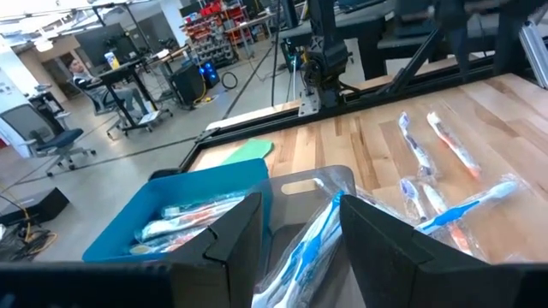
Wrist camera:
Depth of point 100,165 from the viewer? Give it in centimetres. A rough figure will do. About 361cm
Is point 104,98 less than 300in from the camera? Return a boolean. True
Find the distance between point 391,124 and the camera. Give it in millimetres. About 540mm
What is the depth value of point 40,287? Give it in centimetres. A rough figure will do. About 4cm
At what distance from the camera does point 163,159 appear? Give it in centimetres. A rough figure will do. About 309cm
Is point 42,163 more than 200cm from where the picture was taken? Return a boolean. True
